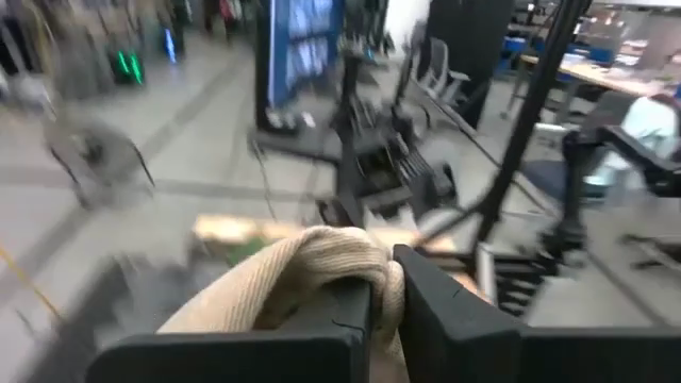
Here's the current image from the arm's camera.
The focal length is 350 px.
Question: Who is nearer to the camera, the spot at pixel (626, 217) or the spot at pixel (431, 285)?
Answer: the spot at pixel (431, 285)

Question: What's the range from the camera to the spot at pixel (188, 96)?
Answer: 474 centimetres

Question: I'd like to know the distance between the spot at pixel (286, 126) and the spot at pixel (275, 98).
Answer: 11 centimetres

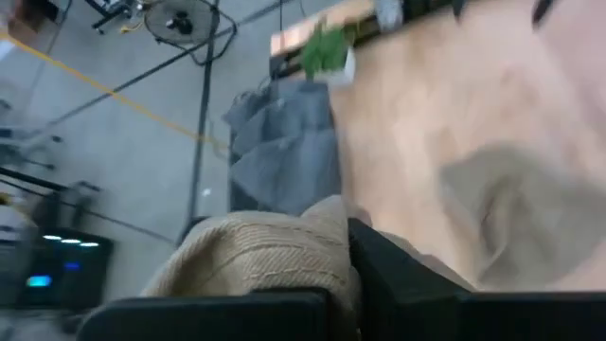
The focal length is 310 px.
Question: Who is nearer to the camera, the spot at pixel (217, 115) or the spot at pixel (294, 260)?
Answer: the spot at pixel (294, 260)

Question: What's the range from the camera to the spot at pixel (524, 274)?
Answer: 41 centimetres

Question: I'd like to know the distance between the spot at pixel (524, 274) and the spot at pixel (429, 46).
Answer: 46 centimetres

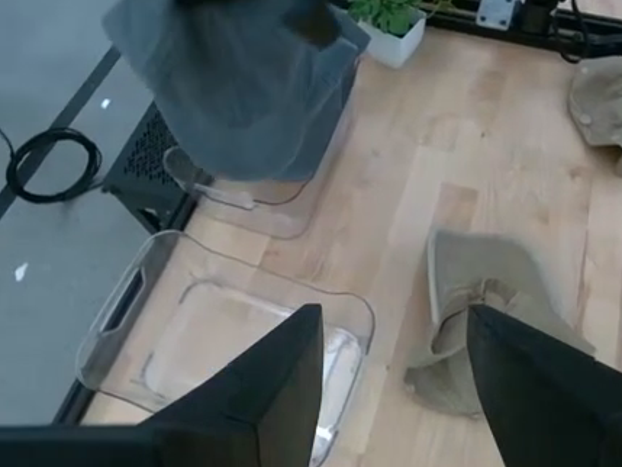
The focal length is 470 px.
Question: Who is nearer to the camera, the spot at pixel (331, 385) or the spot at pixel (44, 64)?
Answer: the spot at pixel (331, 385)

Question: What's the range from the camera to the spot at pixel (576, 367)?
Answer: 7 centimetres

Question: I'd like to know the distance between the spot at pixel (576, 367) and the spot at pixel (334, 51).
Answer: 48 centimetres

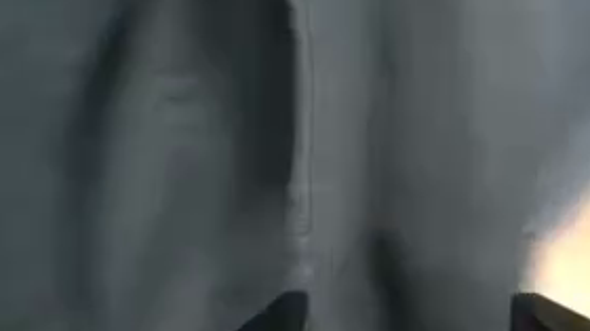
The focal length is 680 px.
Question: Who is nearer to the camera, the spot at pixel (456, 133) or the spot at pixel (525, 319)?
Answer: the spot at pixel (525, 319)

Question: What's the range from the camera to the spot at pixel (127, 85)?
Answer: 12 centimetres

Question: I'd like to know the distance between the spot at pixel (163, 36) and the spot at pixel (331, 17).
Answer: 3 centimetres

